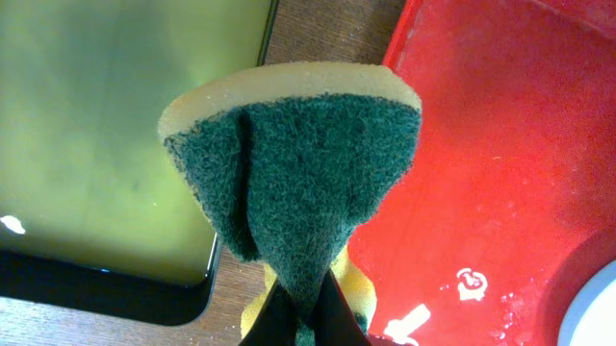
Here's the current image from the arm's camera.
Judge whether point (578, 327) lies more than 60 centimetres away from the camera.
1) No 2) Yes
1
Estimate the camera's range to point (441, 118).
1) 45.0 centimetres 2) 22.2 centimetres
2
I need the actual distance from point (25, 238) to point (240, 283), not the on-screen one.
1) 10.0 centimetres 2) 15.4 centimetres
2
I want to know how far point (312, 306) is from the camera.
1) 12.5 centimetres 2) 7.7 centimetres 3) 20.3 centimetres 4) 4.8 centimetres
2
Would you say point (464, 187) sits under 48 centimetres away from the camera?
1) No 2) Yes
2
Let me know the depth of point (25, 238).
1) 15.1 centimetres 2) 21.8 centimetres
2
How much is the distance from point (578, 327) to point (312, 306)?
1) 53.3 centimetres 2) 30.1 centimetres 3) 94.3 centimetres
2
